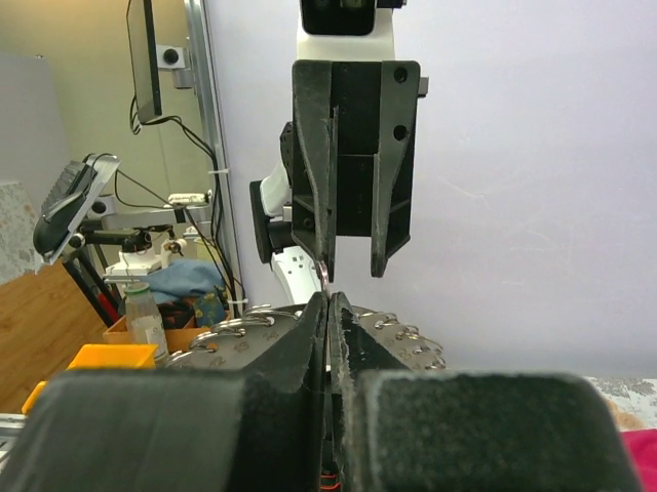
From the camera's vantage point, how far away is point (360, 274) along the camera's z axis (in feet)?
2.56

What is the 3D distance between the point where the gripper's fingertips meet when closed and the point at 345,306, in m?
0.02

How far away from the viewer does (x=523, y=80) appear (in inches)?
24.91

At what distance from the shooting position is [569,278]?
2.343 ft

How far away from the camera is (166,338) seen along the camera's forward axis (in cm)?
82.9

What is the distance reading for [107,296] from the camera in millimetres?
1604

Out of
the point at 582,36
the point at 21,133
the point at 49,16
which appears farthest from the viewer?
the point at 49,16

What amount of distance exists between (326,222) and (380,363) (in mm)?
109

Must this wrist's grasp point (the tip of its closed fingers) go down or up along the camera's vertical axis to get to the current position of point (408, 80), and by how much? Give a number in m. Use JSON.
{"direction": "up", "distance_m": 0.109}

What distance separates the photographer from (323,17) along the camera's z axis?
0.22 metres

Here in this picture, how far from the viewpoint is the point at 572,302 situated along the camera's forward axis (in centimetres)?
72.6

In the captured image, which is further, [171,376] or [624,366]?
[624,366]

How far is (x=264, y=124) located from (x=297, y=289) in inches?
13.05

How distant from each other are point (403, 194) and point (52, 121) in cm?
275.0

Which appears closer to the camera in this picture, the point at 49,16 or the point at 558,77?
the point at 558,77

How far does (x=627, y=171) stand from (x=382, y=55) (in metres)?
0.62

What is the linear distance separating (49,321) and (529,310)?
2.17m

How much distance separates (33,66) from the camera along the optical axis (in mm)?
2224

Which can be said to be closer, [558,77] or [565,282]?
[558,77]

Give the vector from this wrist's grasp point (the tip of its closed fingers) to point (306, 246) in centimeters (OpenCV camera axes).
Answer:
(-1.3, -2.1, 7.2)

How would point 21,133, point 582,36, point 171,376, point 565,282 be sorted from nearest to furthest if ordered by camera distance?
point 171,376 → point 582,36 → point 565,282 → point 21,133

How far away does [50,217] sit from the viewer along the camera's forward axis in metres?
0.59

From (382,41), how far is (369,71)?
26 mm

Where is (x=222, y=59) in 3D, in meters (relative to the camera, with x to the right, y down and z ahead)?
(-0.190, -0.330, 0.689)

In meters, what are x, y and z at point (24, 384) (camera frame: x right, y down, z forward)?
(-1.356, 0.592, 1.748)

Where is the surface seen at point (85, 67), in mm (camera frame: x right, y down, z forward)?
(-1379, -1029, 2222)

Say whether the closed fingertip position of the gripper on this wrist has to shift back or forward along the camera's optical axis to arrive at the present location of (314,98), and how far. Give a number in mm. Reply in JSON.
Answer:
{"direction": "forward", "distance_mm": 62}
